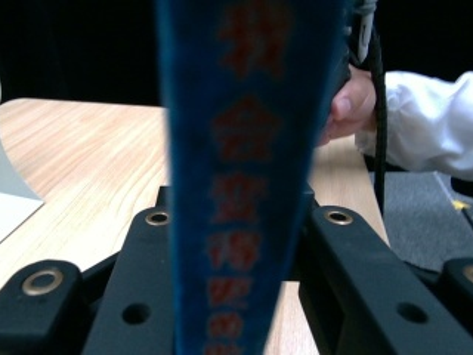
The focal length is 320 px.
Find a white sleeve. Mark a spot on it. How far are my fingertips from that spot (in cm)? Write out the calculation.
Where the fingertips would meet: at (221, 163), depth ~ 10.8 cm
White sleeve: at (454, 120), depth ~ 32.4 cm
Ahead = object depth - fingertip depth = 32.4 - 10.8 = 21.6 cm
Right of the fingertips ~ 24.7 cm
Down from the fingertips ~ -5.4 cm
Distance = sqrt(ahead**2 + right**2 + down**2) = sqrt(21.6**2 + 24.7**2 + (-5.4)**2) = 33.3 cm
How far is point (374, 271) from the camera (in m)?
0.060
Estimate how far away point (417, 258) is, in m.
1.038
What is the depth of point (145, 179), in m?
0.361
